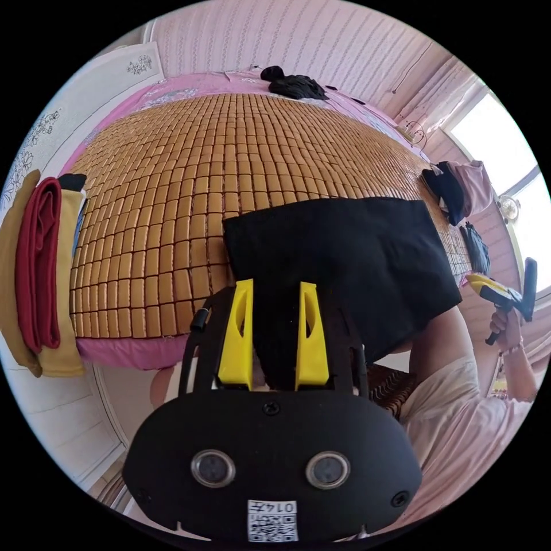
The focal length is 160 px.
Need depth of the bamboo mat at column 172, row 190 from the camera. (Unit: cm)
About 20.3 cm.
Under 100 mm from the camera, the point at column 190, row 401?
yes
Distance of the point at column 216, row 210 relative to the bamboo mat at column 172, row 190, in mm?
94 mm or so.
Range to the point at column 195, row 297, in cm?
I'd estimate 17.4 cm.
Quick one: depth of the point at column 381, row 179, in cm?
About 35.4 cm from the camera.
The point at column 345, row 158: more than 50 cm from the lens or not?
no
